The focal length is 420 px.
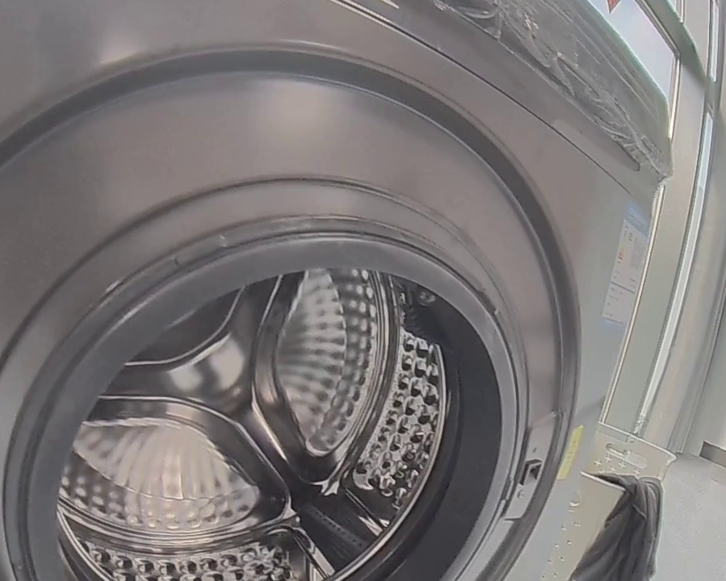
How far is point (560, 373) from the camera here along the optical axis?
0.316 meters

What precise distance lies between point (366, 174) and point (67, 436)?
0.172 m

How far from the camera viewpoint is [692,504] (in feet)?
3.990

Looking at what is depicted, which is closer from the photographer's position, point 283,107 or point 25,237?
point 25,237

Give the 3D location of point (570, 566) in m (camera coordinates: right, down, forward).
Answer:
(0.370, 0.477, 0.584)

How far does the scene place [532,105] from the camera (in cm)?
23.7

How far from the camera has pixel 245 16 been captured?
152 mm

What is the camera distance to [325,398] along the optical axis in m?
0.563

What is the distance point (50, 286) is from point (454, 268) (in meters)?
0.191

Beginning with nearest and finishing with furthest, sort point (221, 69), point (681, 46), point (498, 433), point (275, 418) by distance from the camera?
point (221, 69), point (498, 433), point (275, 418), point (681, 46)

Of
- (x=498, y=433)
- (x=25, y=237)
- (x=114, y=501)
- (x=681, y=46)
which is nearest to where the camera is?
(x=25, y=237)

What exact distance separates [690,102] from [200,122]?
2.383 metres

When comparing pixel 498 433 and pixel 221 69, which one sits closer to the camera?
pixel 221 69

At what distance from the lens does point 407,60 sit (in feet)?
0.627

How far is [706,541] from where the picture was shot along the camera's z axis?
95.1 centimetres

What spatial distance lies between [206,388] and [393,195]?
349 millimetres

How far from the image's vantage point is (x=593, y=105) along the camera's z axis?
10.41 inches

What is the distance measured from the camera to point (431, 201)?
22.4 centimetres

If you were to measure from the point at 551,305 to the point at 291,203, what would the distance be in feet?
0.668

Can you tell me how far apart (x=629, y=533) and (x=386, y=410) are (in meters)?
0.467

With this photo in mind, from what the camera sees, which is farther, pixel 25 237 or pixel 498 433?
pixel 498 433

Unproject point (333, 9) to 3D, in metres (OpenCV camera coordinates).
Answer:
(-0.014, -0.121, 0.169)

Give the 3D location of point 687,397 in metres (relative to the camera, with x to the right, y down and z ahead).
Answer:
(1.600, 0.458, 1.672)
